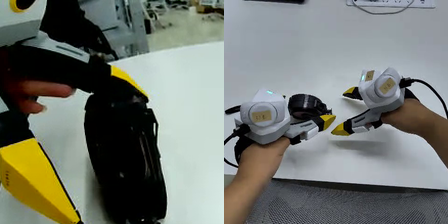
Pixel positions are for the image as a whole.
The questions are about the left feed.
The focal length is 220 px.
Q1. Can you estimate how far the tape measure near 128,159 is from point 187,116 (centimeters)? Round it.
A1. 13 centimeters

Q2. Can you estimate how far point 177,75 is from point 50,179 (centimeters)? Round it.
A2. 29 centimeters

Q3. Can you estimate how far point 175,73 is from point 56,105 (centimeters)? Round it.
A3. 21 centimeters

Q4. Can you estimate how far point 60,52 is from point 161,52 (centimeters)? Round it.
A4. 33 centimeters

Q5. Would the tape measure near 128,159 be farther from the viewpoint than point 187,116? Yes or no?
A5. No

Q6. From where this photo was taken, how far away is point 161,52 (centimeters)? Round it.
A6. 45 centimeters

